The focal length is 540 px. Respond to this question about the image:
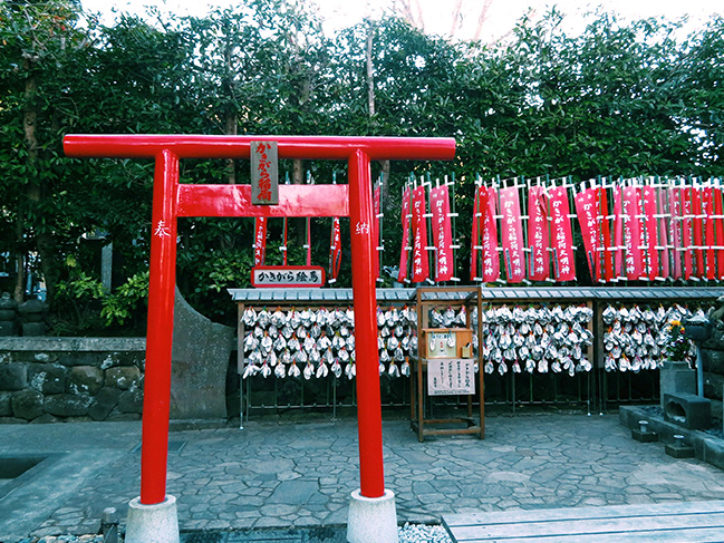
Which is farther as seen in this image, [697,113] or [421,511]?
[697,113]

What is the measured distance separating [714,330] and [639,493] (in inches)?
128

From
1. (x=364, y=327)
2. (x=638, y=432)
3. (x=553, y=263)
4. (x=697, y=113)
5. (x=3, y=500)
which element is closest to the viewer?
(x=364, y=327)

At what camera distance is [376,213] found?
31.6 ft

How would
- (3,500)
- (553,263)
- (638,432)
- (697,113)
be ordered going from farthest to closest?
(697,113), (553,263), (638,432), (3,500)

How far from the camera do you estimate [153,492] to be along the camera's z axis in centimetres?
450

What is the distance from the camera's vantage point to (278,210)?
4.72 m

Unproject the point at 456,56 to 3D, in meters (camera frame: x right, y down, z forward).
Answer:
(2.10, -4.76, 11.89)

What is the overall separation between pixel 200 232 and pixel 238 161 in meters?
1.62

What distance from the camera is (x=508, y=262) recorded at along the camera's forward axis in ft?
29.0

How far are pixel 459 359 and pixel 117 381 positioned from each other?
5.80 metres

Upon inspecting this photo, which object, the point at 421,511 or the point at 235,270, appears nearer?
the point at 421,511

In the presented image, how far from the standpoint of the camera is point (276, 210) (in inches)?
186

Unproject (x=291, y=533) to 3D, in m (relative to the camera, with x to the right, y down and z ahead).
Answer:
(-0.61, 2.30, 4.77)

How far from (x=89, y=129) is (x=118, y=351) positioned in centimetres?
434

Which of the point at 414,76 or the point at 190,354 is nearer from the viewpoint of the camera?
the point at 190,354

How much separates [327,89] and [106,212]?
5077mm

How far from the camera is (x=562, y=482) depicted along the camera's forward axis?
6046 mm

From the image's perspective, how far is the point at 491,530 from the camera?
4.59 m

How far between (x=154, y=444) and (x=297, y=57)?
8902 mm

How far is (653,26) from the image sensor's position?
1164cm

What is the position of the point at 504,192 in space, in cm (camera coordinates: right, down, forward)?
(237, -131, 890)

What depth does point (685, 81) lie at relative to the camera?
11607mm
